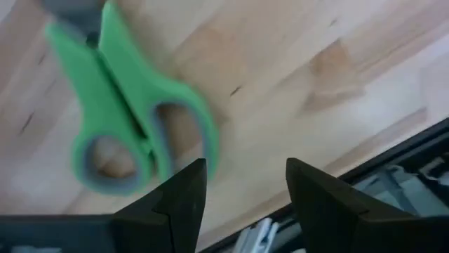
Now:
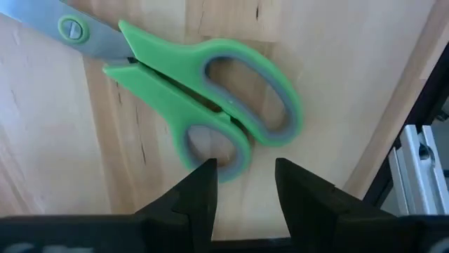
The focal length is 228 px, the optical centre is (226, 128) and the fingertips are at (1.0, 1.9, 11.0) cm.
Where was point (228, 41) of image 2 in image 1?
[196, 98]
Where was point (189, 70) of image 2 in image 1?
[144, 97]
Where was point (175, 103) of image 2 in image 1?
[106, 111]
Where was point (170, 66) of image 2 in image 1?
[130, 83]
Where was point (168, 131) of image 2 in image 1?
[77, 127]
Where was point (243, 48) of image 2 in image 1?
[202, 110]
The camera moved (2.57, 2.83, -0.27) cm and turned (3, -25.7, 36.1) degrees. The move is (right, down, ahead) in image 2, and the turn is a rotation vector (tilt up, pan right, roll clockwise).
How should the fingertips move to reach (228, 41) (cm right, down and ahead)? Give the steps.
In image 1: (196, 98)
Lens distortion: small
Without the rotation = (196, 98) rotated by (-3, 25.7, -36.1) degrees = (285, 101)
Disparity in y = 101 − 41 = 60 px
Pixels from centre = 101 − 128 = -27 px
Depth = (focal length × move down − pixels from centre × move ahead) ÷ disparity = (228 × 2.83 − (-27) × (-0.27)) ÷ 60 = (645.24 − 7.29) ÷ 60 = 637.95 ÷ 60 = 10.6 cm
Right of the camera = (x − centre x) × depth ÷ focal length = (228 − 226) × 10.6 ÷ 228 = 0.1 cm
Down from the camera = (y − centre y) × depth ÷ focal length = (41 − 128) × 10.6 ÷ 228 = -4.0 cm
From the fingertips = (right, down, depth) − fingertips = (0.1, -4.0, 10.6) − (1.0, 1.9, 11.0) = (-0.9, -5.9, -0.4) cm
Between the fingers? no
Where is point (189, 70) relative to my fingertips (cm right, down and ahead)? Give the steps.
In image 1: (144, 97)
Lens distortion: small
Without the rotation = (144, 97) rotated by (-3, 25.7, -36.1) degrees = (245, 130)
Disparity in y = 130 − 70 = 60 px
Pixels from centre = 130 − 128 = 2 px
Depth = (focal length × move down − pixels from centre × move ahead) ÷ disparity = (228 × 2.83 − 2 × (-0.27)) ÷ 60 = (645.24 − (-0.54)) ÷ 60 = 645.78 ÷ 60 = 10.8 cm
Right of the camera = (x − centre x) × depth ÷ focal length = (189 − 226) × 10.8 ÷ 228 = -1.8 cm
Down from the camera = (y − centre y) × depth ÷ focal length = (70 − 128) × 10.8 ÷ 228 = -2.7 cm
From the fingertips = (right, down, depth) − fingertips = (-1.8, -2.7, 10.8) − (1.0, 1.9, 11.0) = (-2.8, -4.6, -0.2) cm
Between the fingers? no
